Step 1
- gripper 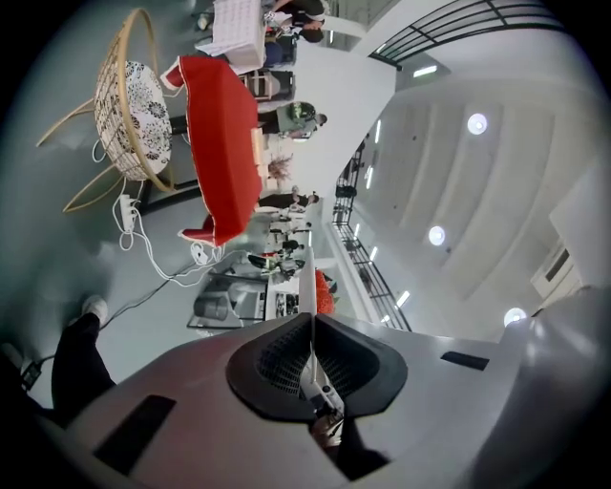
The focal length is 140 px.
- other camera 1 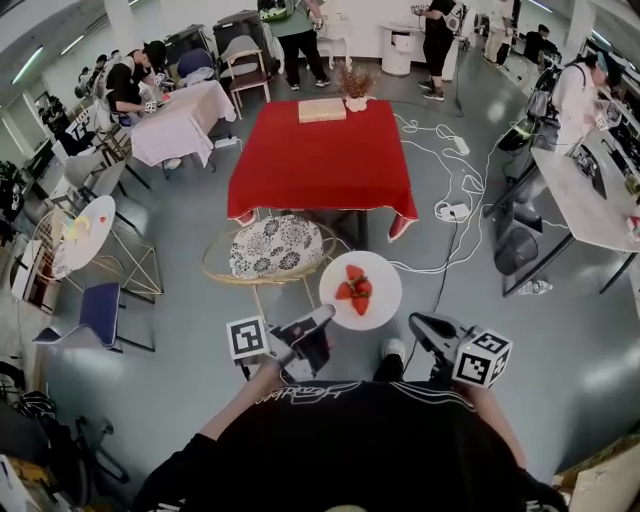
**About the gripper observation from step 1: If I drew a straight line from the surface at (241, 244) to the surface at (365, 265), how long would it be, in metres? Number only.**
3.93

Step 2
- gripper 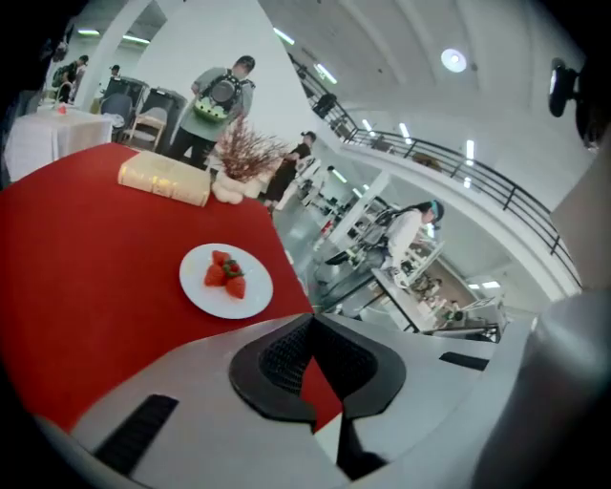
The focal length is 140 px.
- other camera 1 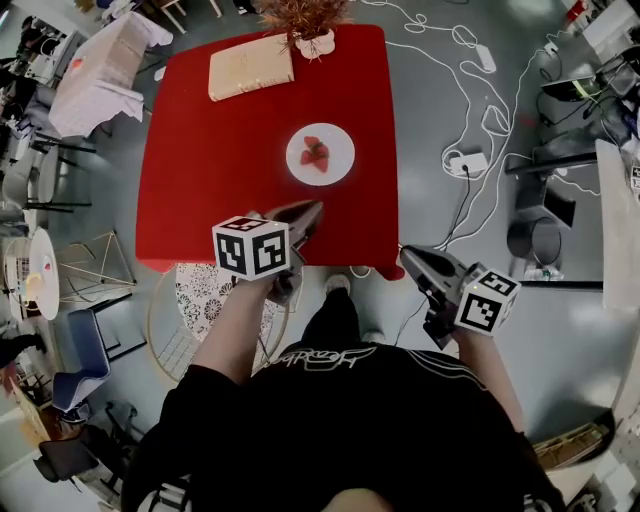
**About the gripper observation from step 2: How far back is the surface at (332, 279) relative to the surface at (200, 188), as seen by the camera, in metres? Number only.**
1.49

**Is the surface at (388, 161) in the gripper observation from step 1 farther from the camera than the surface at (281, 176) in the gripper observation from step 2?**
Yep.

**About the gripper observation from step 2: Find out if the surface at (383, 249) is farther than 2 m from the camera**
Nope.

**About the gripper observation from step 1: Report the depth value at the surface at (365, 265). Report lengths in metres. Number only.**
4.73

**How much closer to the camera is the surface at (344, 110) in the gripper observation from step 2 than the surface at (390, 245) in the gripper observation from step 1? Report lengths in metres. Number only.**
1.86

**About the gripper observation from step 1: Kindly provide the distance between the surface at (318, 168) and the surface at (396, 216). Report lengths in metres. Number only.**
3.98

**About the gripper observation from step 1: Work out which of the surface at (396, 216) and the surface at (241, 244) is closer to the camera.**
surface at (241, 244)

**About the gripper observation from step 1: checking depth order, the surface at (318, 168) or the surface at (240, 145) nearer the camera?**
surface at (240, 145)

